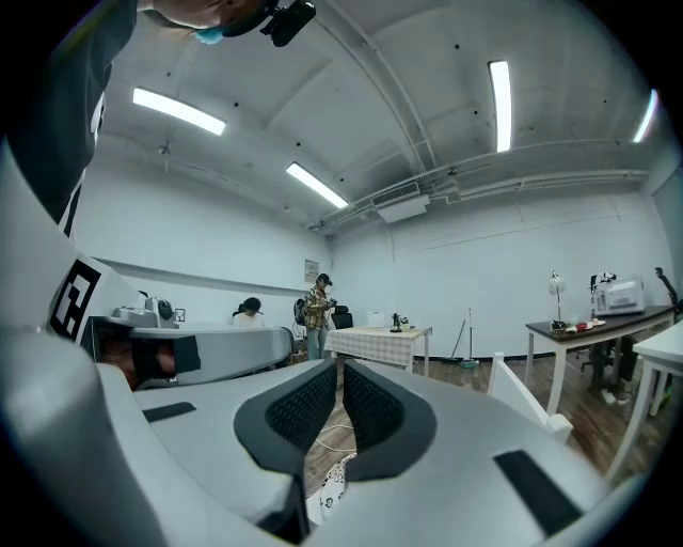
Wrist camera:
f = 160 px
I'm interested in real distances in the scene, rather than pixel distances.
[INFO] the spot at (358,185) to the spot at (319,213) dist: 112 cm
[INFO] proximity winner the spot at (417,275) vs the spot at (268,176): The spot at (268,176)
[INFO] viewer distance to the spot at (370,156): 232 cm
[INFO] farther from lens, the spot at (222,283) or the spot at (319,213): The spot at (319,213)
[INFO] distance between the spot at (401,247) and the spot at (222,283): 348 cm
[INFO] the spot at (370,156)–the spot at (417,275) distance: 235 cm
